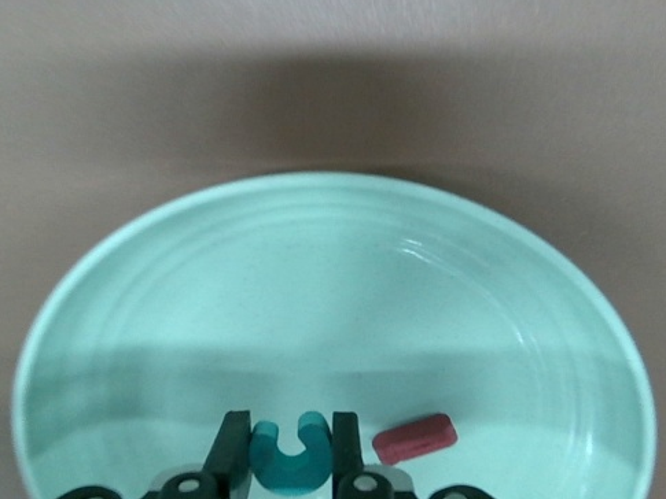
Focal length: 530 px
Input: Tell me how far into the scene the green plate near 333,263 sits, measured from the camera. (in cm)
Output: The green plate near 333,263 sits about 16.2 centimeters away.
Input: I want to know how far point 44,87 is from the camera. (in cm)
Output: Looks like 15.0 centimeters.
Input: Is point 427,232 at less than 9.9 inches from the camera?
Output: Yes
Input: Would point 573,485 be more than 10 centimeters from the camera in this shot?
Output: Yes
